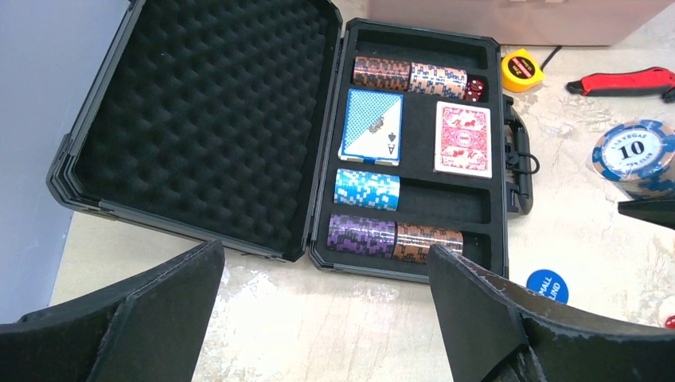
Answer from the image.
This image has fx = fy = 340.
- Give the lateral move that would center the gripper on the case at (195, 158).
- Left 122 mm
- With 70 mm more along my pointing direction, would I still be short of the case at (195, 158)?
- Yes
